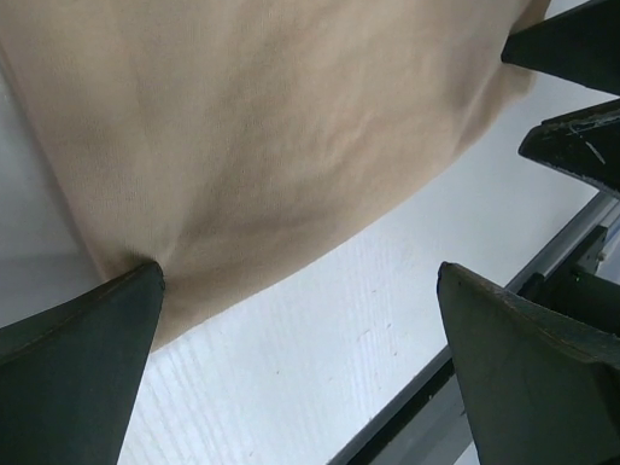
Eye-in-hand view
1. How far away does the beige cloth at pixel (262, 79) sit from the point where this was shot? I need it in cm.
15.3
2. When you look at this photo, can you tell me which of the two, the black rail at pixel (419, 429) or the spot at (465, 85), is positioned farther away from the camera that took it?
black rail at pixel (419, 429)
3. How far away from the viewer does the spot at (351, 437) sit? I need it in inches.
11.6
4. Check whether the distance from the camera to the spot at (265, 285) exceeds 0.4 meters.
No
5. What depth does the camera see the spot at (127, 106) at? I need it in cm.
12.7
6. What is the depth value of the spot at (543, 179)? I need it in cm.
35.2
